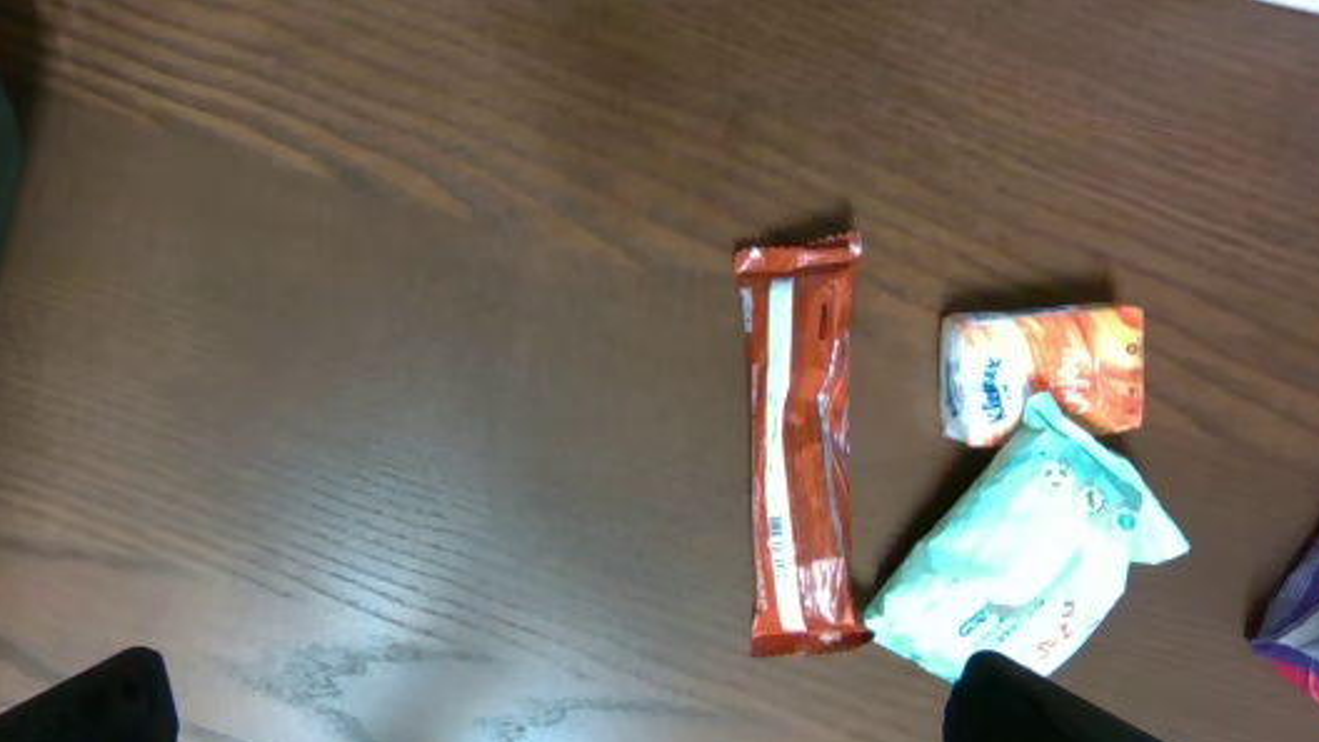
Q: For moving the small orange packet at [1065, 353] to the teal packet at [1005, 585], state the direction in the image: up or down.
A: Down
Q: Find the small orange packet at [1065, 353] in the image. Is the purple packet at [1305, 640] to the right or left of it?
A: Right
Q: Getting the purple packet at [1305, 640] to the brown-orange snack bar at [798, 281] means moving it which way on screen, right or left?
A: Left
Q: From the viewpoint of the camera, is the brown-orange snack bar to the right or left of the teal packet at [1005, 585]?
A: Left
